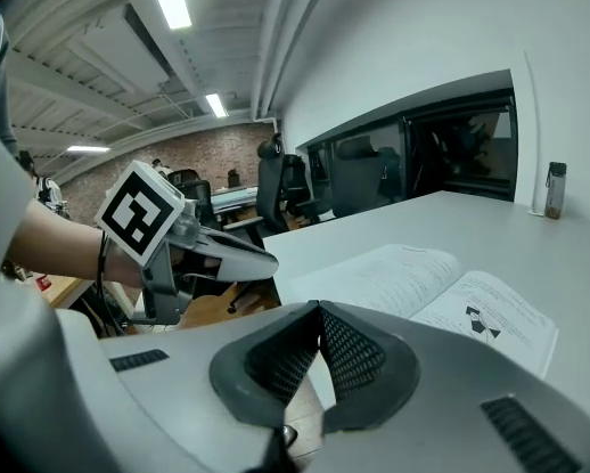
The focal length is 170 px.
In camera coordinates, the surface at (x=353, y=259) has a depth of 1.2 ft.
Going straight from the surface at (x=285, y=103) to the surface at (x=188, y=139) covers 8.6 ft.
Between the surface at (x=188, y=139) and the surface at (x=285, y=103), the one that comes first in depth is the surface at (x=285, y=103).
In this image, the depth of the surface at (x=215, y=120) is roughly 11.8 ft.
Relative to the camera, the surface at (x=337, y=156) sits at a depth of 4.5 ft.
The estimated depth of the surface at (x=418, y=213) from the camera is 1.7 ft.
